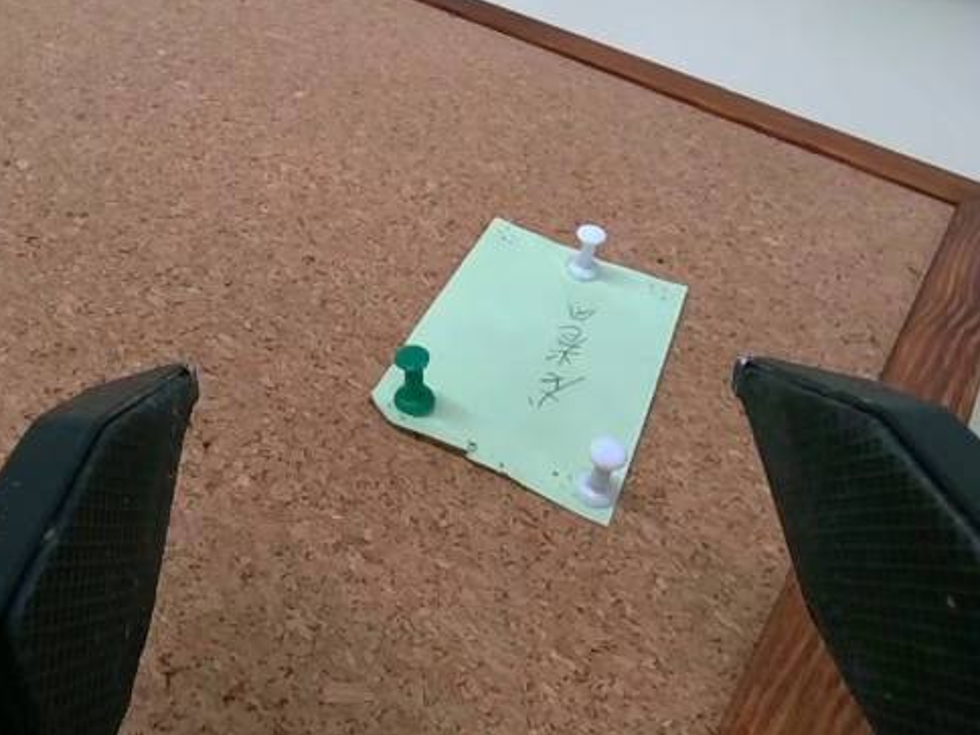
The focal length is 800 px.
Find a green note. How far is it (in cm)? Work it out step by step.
Position in the image: (537, 365)
Edges: (438, 298), (651, 402)
Size in the image = √((651 - 438)² + (402 - 298)²) = 237 px
Actual size ≈ 5.1 cm
Depth = focal length × actual size / size in the image = 800 × 5.1 / 237 = 17.2 cm
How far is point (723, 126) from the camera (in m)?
0.27
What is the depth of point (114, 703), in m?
0.07
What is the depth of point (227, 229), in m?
0.20
